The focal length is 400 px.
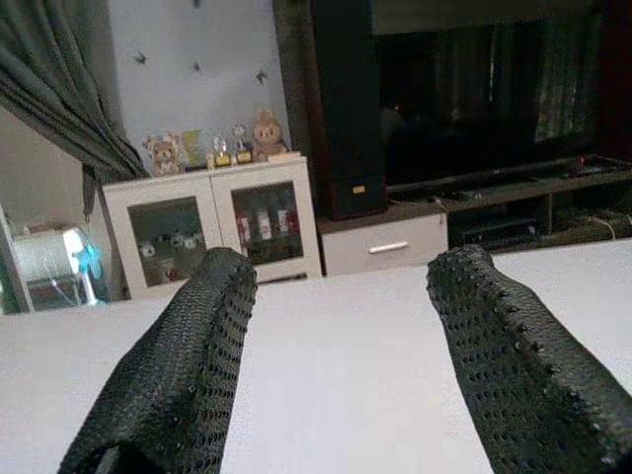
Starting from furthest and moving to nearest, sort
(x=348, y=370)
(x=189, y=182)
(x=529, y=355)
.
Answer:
(x=189, y=182) → (x=348, y=370) → (x=529, y=355)

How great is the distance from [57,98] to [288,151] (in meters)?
0.721

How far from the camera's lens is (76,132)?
4.060 feet

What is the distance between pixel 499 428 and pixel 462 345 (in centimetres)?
1.9

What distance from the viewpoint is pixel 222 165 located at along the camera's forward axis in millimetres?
1309

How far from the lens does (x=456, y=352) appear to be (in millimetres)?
93

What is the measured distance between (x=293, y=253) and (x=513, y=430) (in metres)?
1.172

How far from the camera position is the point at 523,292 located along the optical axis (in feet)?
0.249

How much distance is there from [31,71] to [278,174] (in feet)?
2.594

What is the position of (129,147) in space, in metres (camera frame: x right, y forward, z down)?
(-0.612, 1.299, -0.276)

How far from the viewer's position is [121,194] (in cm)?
111.2

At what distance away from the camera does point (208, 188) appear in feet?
3.779

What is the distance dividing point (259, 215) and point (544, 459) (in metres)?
1.167

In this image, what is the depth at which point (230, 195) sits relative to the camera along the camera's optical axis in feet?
3.824

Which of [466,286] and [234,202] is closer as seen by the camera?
[466,286]

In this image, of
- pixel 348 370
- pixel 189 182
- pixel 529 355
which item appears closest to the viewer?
pixel 529 355

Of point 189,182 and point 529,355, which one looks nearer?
point 529,355

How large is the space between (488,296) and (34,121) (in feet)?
4.857

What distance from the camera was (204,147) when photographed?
51.91 inches

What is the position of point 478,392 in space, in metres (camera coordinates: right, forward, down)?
(0.033, 0.081, 0.033)

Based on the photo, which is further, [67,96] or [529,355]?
[67,96]

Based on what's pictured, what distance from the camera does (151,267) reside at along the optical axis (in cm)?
118.1

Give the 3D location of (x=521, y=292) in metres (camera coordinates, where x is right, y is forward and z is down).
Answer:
(0.039, 0.076, 0.012)
